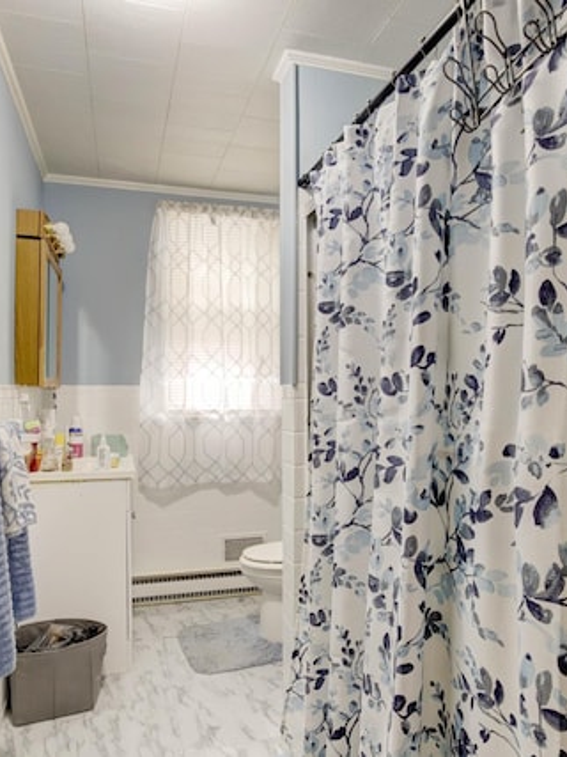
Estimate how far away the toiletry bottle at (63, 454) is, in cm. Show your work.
Edge pixels: (62, 432), (66, 471)
True span ≈ 18.2 cm
Span in pixels = √((66 - 62)² + (471 - 432)²) = 39 px
Focal length ≈ 570 px
Distance from the camera = focal length · true span / span in pixels = 570 · 18.2 / 39 = 266.0 cm
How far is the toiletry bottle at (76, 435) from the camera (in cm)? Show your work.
Edge pixels: (74, 416), (77, 458)
True span ≈ 22.1 cm
Span in pixels = √((77 - 74)² + (458 - 416)²) = 42 px
Distance from the camera = focal length · true span / span in pixels = 570 · 22.1 / 42 = 299.9 cm
